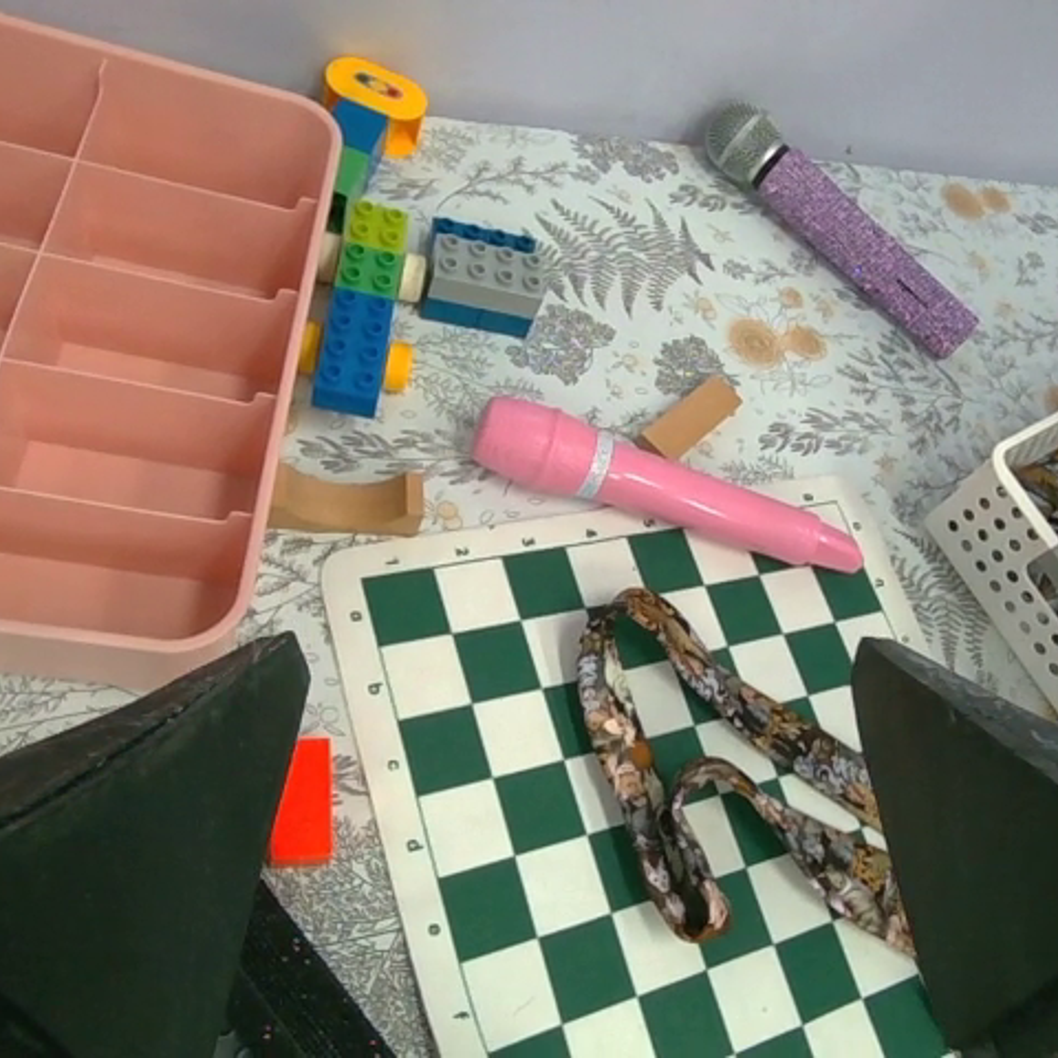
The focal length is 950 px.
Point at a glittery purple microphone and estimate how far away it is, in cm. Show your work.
Location: (752, 155)
Endpoints: (715, 115), (957, 347)
Apparent span = sqrt((957 - 715)^2 + (347 - 115)^2) = 335 px
Actual span ≈ 23.9 cm
Distance from the camera = focal length * actual span / apparent span = 950 * 23.9 / 335 = 67.8 cm
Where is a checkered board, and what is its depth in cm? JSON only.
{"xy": [556, 970], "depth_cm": 41.9}
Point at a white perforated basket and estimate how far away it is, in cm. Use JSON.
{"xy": [990, 530], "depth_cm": 55.7}
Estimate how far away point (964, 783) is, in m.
0.106
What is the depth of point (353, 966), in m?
0.396
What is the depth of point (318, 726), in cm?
43.4
